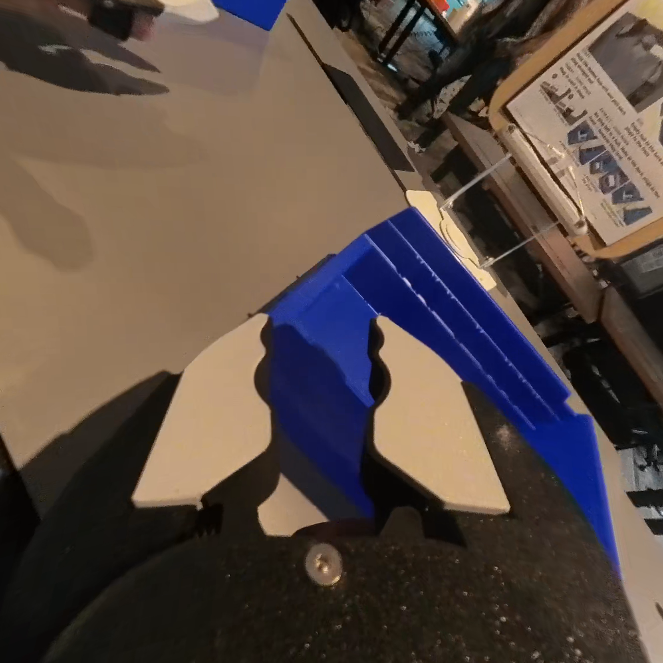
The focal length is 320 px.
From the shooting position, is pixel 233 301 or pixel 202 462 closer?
pixel 202 462

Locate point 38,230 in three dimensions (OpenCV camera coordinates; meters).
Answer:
(-0.181, -0.061, 0.194)

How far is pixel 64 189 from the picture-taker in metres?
0.215

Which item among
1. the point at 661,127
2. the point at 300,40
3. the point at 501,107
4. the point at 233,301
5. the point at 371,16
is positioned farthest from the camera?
the point at 371,16

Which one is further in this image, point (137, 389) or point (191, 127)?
point (191, 127)

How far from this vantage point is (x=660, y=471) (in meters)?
3.551

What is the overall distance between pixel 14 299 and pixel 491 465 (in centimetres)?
23.5

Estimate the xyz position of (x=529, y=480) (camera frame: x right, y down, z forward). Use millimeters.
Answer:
(40, 30, 66)

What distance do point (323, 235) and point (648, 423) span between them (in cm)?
193.2

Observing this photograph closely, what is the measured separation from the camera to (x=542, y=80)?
52.5cm

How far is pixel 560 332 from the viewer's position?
1.888 m

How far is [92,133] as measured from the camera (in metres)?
0.248

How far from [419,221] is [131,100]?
0.926 ft

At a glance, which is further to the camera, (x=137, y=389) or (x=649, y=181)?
(x=649, y=181)

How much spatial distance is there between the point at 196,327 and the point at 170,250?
6.6 centimetres

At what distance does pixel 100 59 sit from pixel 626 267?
2539 mm

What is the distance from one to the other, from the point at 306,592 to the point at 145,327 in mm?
205

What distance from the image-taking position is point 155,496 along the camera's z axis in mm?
59

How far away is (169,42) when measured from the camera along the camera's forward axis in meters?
0.363

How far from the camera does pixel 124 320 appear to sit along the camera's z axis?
20.1 cm

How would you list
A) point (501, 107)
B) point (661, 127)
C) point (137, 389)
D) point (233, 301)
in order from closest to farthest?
1. point (137, 389)
2. point (233, 301)
3. point (661, 127)
4. point (501, 107)

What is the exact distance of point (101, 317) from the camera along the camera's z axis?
193mm

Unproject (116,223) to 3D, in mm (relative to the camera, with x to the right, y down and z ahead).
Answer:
(-155, -77, 227)
